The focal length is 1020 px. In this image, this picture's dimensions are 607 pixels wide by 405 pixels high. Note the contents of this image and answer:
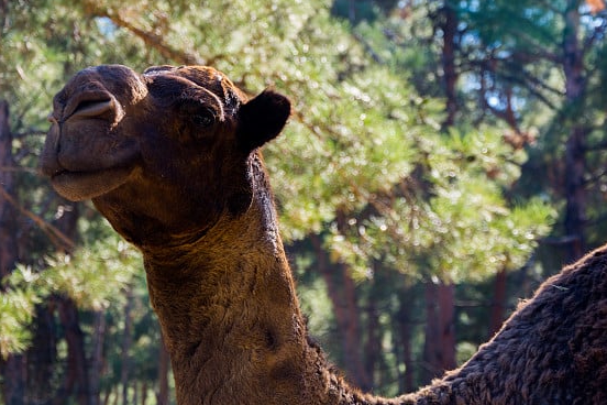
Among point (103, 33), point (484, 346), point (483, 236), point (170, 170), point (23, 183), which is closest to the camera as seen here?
point (170, 170)

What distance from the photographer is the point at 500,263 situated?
360 inches

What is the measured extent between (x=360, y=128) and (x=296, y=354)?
5883 mm

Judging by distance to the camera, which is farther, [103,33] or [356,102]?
[103,33]

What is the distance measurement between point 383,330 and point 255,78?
25.4 m

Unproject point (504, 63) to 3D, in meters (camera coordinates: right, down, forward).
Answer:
(5.42, -3.75, 27.63)

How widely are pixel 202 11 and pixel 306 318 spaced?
677 cm

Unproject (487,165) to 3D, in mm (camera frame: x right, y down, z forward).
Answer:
(1732, -346, 9603)

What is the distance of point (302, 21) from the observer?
35.4 feet

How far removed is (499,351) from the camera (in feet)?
12.8

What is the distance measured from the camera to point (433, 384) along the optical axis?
3.97 metres

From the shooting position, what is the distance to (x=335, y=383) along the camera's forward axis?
373cm

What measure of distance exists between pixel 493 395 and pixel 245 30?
266 inches

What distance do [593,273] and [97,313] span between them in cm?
2556

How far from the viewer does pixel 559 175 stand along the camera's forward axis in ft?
81.0

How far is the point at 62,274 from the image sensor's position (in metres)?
9.60

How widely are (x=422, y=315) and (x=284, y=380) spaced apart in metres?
33.3

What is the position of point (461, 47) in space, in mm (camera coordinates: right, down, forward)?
(4046, -3958, 26266)

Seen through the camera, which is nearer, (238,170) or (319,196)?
(238,170)

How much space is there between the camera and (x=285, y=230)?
928cm

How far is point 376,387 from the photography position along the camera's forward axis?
31.2 metres

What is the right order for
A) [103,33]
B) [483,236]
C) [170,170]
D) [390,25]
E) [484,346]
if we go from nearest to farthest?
[170,170], [484,346], [483,236], [103,33], [390,25]
